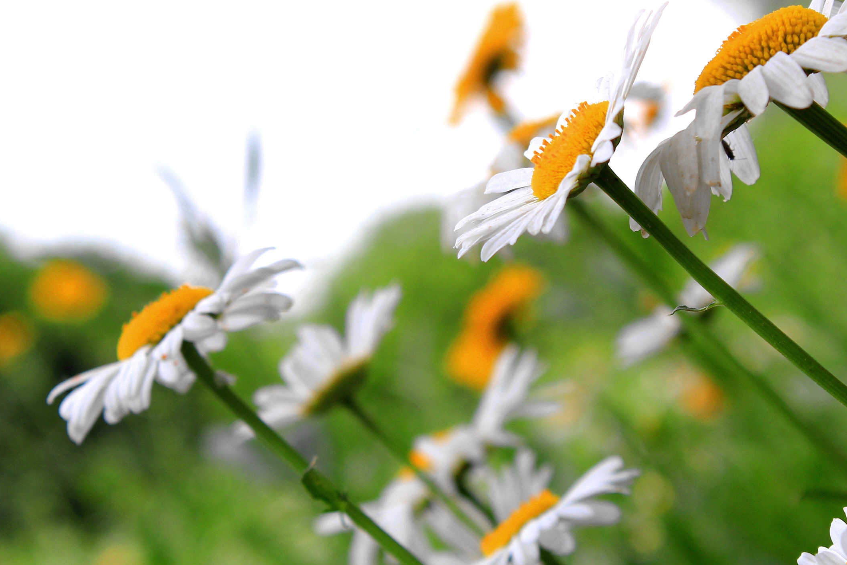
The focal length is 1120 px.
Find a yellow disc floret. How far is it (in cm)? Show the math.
Location: (760, 44)
Endpoints: (693, 88), (818, 12)
Size in the image = √((818 - 693)² + (88 - 12)²) = 146 px
True size ≈ 1.6 cm
Distance from the camera = focal length · true size / size in the image = 1120 · 1.6 / 146 = 12.3 cm
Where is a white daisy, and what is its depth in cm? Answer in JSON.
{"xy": [782, 71], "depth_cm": 11.6}
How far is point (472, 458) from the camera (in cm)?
21.0
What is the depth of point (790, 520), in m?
0.329
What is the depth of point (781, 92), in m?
0.114
